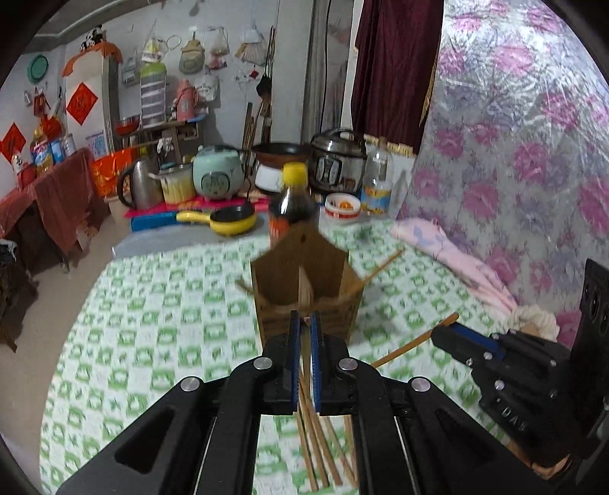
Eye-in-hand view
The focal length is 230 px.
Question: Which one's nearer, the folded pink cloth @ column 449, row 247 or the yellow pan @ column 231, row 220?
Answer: the folded pink cloth

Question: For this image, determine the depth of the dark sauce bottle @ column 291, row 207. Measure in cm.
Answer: approximately 30.8 cm

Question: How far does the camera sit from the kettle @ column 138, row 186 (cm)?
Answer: approximately 76.3 cm

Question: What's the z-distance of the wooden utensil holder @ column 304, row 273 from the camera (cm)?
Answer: approximately 31.9 cm

